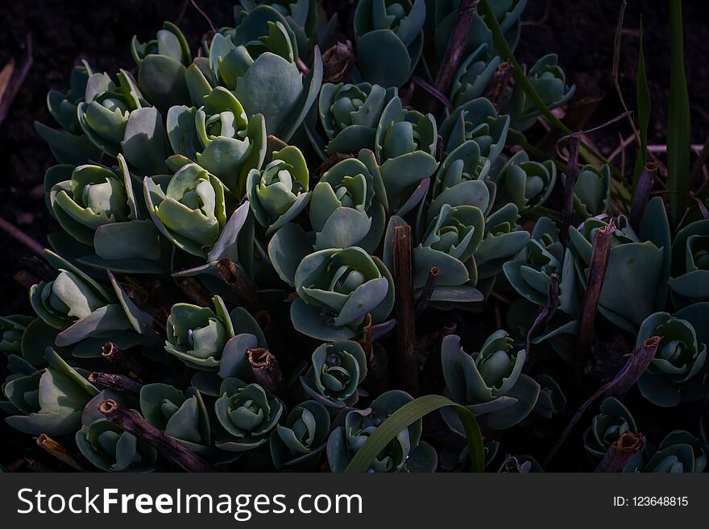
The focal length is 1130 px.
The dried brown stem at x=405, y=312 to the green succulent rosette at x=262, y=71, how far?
0.121 m
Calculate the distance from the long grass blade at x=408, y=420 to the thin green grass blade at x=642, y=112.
0.195 m
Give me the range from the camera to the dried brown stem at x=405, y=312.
0.493 m
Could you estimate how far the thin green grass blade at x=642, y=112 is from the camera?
0.532 m
